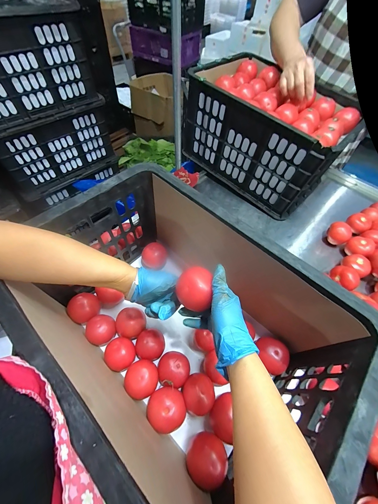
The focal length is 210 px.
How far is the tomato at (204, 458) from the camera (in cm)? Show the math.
Opposite edges: (206, 431), (206, 492)
Physical span ~ 10.1 cm
Span in pixels = 492 - 431 = 61 px
Depth = focal length * physical span / span in pixels = 210 * 10.1 / 61 = 34.8 cm
